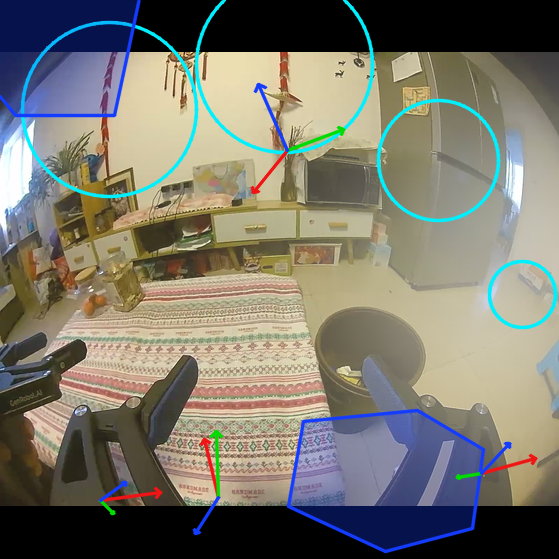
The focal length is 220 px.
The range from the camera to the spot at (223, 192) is 49.6 in.
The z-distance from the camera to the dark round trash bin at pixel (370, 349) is 22.1 in.
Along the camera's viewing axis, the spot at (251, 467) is 8.2 in out.
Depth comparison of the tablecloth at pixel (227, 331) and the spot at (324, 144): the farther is the spot at (324, 144).
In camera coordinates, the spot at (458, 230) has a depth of 34.7 in.
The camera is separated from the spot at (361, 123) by 41.0 in.
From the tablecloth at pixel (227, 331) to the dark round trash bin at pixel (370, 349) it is 15.5 in.
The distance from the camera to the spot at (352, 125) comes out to 41.4 in.
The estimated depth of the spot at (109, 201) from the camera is 43.6 in.
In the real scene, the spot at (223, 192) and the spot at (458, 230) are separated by 58.0 in, point to point.
